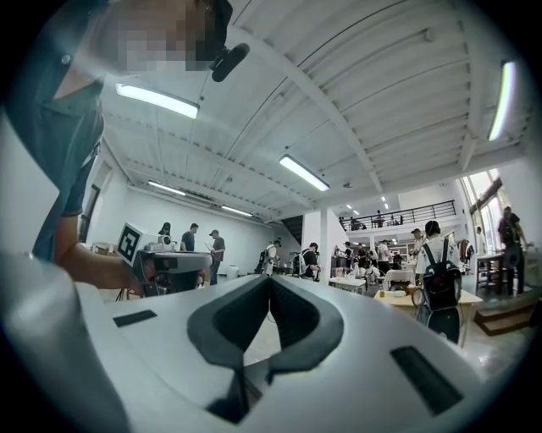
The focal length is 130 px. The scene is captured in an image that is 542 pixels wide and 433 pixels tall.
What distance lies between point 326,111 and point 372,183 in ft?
6.797

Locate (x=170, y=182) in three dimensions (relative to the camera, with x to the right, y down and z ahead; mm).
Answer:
(-2773, -878, 2942)

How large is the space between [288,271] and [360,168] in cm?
330.5

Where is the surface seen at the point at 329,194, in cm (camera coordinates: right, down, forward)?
(152.6, -50.1, 315.5)

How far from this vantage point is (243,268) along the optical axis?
15.748 ft

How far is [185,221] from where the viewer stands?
3.982 metres

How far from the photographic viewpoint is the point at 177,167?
2.590 m

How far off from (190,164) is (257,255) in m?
3.967

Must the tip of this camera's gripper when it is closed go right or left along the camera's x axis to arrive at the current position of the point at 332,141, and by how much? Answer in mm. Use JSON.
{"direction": "right", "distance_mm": 884}

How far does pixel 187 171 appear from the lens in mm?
2727

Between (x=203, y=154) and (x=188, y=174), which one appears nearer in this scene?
(x=203, y=154)

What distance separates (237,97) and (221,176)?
1.979 metres

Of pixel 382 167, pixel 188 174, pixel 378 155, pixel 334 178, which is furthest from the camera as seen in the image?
pixel 188 174

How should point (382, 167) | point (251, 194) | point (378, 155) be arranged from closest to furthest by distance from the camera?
point (378, 155)
point (382, 167)
point (251, 194)

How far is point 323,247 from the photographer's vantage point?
3.007 metres

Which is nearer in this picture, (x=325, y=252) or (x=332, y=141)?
(x=332, y=141)

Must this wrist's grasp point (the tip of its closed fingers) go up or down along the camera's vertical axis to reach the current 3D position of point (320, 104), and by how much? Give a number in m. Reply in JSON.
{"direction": "up", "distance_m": 1.177}

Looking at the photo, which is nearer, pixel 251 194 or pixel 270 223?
pixel 251 194

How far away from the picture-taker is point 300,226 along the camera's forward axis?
4551 millimetres

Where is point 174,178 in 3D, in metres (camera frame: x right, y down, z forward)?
(-2.675, -0.978, 2.995)

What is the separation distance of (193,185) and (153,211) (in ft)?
6.010

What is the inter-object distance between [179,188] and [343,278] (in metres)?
5.278

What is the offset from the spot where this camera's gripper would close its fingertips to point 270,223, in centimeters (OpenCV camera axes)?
(-2.6, 33.4, 498.8)

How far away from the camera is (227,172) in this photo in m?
2.739

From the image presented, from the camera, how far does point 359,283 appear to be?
2.042 m

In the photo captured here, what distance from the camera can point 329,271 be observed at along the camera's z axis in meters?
2.871

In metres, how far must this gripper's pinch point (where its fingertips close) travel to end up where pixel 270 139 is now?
2.001
